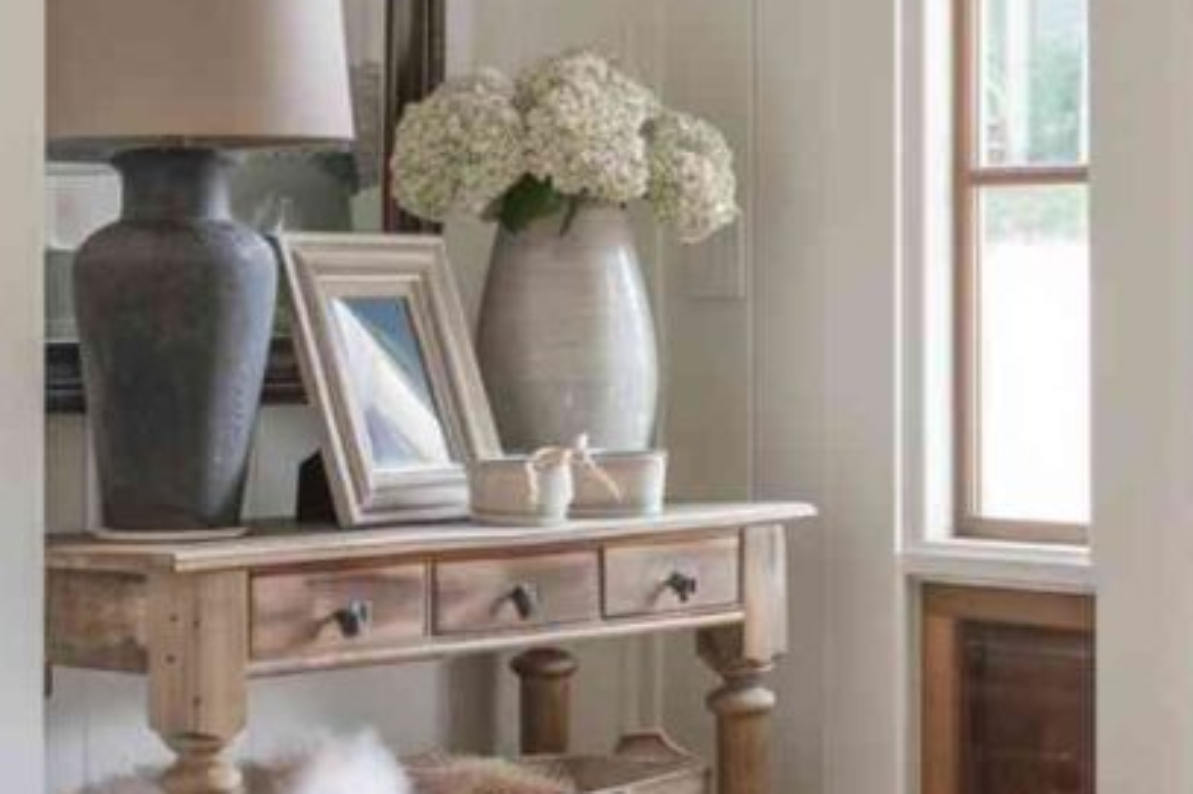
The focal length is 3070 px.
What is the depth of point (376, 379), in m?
3.945
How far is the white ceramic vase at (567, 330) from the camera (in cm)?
412.1
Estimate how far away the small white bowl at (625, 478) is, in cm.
403.5
